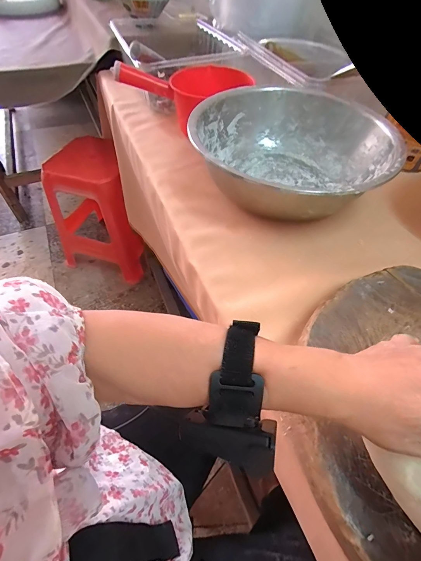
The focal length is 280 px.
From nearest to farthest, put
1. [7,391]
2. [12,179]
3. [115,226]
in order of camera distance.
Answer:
1. [7,391]
2. [115,226]
3. [12,179]

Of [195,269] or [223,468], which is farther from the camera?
[223,468]

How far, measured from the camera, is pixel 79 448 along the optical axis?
0.167 meters

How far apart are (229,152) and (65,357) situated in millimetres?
544

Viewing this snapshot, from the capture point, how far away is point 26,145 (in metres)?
2.115

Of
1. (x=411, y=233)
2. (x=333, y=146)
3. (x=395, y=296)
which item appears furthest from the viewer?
(x=333, y=146)

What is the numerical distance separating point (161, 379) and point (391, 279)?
325mm

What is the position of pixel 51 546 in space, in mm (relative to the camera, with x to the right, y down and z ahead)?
(-75, 125, 132)

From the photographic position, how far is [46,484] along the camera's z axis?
5.67 inches

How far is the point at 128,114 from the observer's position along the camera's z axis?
702mm

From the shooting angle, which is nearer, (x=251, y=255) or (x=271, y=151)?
(x=251, y=255)

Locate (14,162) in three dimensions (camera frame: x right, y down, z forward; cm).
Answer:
(-120.5, -72.2, 172.4)

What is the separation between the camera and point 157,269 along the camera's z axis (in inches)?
49.12

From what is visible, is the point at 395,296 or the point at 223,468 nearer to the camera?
the point at 395,296

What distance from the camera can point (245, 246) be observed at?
0.434 m

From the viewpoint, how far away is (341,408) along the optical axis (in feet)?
0.587

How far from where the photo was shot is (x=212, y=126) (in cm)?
54.1

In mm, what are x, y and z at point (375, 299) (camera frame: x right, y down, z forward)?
(200, 23, 342)

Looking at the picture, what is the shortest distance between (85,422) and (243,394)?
99 mm

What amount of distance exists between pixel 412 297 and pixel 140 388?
0.339 metres

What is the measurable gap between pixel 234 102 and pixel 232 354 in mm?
549

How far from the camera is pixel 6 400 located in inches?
4.62

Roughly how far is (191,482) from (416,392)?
37.3 cm
